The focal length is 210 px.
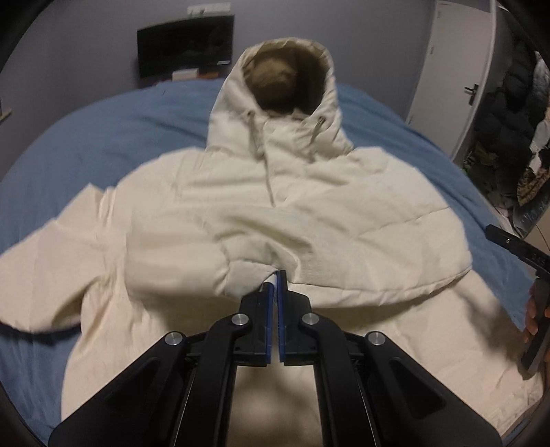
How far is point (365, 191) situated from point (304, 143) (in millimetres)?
122

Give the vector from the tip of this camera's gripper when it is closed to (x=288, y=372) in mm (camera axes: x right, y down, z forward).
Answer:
(12, 85, 16)

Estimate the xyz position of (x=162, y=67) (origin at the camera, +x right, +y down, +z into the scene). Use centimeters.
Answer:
(-82.7, -117.9, 107.1)

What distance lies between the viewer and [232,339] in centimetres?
6.7

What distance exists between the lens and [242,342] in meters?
0.068

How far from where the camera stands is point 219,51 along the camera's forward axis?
1102 millimetres

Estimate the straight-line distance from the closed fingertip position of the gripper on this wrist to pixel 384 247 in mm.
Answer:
150

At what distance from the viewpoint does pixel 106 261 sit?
6.68 inches

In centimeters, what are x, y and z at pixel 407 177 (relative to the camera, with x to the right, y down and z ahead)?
(23.8, -8.9, 32.0)

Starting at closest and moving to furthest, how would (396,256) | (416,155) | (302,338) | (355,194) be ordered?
(302,338) < (396,256) < (355,194) < (416,155)

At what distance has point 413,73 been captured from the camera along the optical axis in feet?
4.508

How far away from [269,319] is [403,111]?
258.9 cm

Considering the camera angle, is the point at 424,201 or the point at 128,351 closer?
the point at 128,351

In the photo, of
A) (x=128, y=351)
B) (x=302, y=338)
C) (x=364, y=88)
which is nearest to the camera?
(x=302, y=338)

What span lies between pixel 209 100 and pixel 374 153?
455mm

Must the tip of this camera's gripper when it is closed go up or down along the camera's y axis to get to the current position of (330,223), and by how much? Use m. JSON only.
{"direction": "up", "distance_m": 0.040}

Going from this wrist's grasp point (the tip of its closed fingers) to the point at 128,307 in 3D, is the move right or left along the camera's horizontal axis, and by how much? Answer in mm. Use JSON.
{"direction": "left", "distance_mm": 134}

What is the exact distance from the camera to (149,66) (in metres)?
1.020

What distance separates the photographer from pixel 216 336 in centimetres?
6.7

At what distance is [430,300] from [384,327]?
0.082 m

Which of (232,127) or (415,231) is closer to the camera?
(415,231)

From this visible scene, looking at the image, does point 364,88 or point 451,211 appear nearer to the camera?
point 451,211

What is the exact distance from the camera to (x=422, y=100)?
148.5 centimetres

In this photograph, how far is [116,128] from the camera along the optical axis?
388 mm

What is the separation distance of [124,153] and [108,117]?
1.020 ft

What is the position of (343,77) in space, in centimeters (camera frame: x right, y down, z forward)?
(62.7, -135.8, 150.0)

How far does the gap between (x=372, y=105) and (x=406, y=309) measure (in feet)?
2.222
